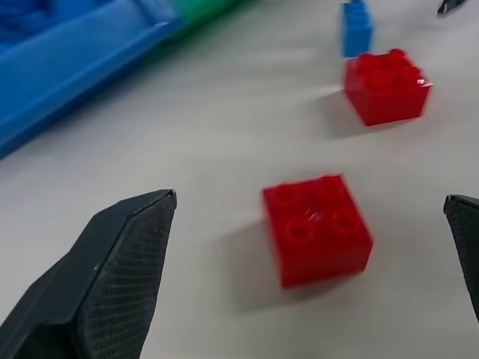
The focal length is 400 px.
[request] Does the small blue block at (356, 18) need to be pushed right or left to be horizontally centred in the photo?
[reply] Left
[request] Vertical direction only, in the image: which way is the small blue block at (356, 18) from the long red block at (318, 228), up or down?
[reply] Up
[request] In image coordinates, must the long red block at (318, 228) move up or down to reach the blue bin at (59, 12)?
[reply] Up
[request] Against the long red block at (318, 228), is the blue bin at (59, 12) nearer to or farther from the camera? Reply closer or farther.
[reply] Farther
